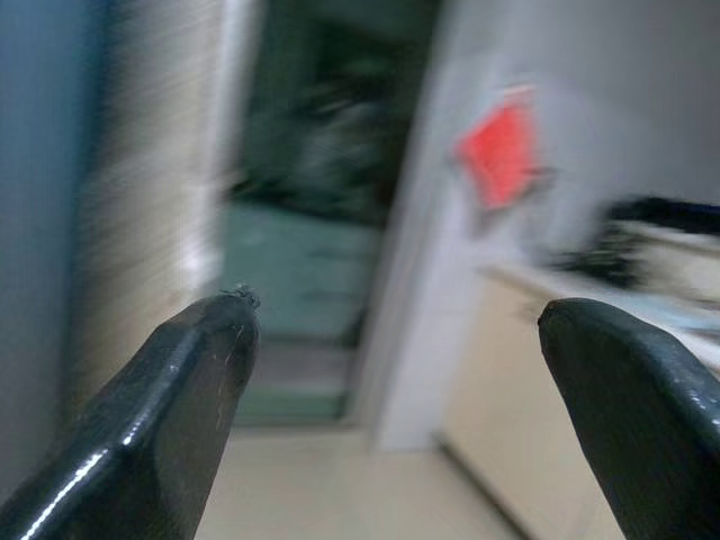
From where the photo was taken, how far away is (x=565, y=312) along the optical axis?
0.10 m

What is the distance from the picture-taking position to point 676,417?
0.06 metres

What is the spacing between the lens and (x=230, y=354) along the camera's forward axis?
79 mm

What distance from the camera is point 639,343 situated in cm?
7.0

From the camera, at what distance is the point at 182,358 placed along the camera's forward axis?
0.07m

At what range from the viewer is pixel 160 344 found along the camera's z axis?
0.230 ft

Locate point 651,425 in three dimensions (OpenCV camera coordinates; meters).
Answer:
(0.042, 0.023, 0.066)

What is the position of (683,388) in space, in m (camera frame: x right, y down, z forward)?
(0.043, 0.016, 0.062)

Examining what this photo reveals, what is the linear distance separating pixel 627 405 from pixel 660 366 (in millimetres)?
10

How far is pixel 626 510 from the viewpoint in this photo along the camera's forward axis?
8.0 centimetres

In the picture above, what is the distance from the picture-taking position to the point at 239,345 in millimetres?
82

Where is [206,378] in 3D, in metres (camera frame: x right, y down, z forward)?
(-0.025, 0.017, 0.071)

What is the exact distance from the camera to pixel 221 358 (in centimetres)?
7.6
